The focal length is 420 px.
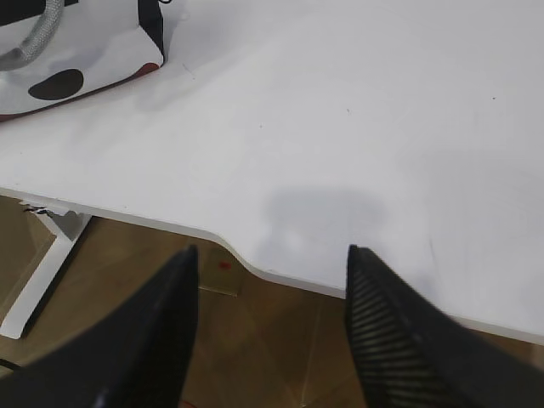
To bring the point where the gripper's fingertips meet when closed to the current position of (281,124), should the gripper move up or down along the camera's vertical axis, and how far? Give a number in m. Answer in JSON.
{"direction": "up", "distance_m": 0.094}

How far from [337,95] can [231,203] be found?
0.18 meters

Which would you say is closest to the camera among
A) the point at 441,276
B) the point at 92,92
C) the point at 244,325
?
the point at 441,276

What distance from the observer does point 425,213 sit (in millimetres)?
377

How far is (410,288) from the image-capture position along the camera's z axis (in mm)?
95

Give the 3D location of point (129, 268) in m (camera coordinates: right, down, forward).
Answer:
(-0.425, 0.234, 1.234)

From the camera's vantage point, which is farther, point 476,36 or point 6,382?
point 476,36

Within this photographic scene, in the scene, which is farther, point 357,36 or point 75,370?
point 357,36

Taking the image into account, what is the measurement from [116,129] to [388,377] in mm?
424

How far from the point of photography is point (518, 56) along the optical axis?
49.7 cm

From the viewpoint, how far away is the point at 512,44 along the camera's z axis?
1.670 feet

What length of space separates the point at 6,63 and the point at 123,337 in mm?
368

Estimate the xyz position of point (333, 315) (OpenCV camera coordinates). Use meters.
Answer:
(0.161, 0.342, 1.127)

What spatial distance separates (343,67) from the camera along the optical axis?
495mm

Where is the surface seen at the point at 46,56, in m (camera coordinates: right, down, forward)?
(-0.221, -0.128, 0.408)

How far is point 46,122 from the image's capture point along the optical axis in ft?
1.50

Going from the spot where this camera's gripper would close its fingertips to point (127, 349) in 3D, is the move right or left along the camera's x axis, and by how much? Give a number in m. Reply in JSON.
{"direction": "left", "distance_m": 0.024}

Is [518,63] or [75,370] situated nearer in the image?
[75,370]

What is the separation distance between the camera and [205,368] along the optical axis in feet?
3.50

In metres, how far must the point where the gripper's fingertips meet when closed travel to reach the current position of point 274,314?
1.06

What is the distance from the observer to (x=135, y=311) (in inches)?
3.32

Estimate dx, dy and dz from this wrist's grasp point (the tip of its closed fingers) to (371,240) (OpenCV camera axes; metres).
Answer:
(0.086, 0.019, 0.242)

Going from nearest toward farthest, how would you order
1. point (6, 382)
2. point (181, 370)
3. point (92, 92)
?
point (6, 382)
point (181, 370)
point (92, 92)

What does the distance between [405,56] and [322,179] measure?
21.1 cm

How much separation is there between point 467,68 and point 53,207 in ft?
1.55

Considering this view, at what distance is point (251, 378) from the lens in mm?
1047

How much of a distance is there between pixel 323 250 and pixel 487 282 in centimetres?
13.3
